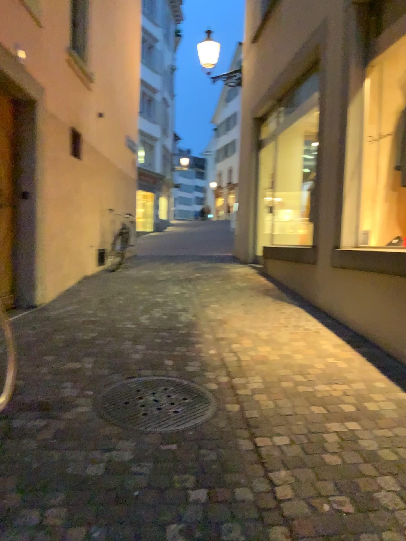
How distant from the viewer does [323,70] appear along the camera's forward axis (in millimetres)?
4418

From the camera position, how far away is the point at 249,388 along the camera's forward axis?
2920mm

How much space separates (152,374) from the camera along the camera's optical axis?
3068 millimetres

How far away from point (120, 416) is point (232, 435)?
0.62m

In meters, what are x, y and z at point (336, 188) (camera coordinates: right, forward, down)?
(1.33, 4.47, -0.76)

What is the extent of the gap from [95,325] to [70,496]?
236 cm

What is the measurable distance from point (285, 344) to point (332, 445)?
1525 mm

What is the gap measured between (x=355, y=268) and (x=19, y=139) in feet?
11.1

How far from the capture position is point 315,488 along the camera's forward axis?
1907mm

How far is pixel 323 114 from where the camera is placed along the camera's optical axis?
448cm

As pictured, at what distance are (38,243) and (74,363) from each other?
1.85 meters

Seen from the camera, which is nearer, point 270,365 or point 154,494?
point 154,494

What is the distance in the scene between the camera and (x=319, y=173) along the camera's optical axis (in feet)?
14.9

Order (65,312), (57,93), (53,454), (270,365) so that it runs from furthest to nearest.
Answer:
(57,93), (65,312), (270,365), (53,454)

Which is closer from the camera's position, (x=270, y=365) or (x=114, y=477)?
(x=114, y=477)

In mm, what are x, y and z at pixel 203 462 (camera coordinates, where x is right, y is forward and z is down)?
(4, 2070, 909)

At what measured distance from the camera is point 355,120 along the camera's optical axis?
439cm

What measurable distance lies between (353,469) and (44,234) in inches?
145

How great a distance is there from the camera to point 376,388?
2.88 m

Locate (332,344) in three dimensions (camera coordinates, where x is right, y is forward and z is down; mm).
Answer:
(1070, 3723, 659)

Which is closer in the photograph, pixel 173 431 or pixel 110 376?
pixel 173 431

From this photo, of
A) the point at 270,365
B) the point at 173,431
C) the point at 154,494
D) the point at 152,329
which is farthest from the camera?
the point at 152,329

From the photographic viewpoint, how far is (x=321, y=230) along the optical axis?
454cm
